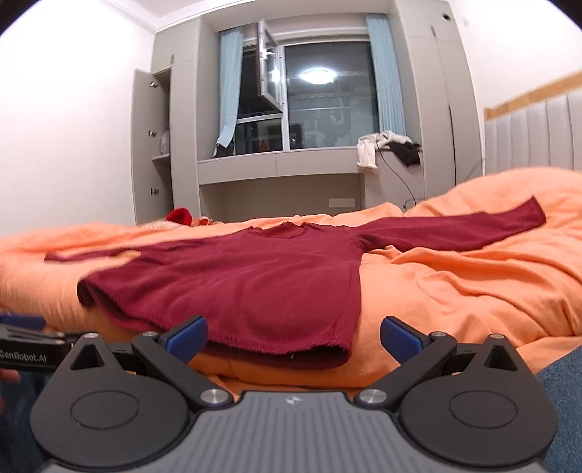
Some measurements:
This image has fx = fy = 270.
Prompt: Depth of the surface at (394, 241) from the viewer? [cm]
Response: Around 53.4 cm.

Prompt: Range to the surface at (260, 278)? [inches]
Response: Around 13.0 in.

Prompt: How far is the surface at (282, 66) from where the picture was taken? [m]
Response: Around 2.484 m.

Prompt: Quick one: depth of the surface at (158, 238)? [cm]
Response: Around 80.5 cm.

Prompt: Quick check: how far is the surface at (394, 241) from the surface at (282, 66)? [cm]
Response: Around 286.4 cm.

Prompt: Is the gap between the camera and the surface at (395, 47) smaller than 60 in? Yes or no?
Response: No.

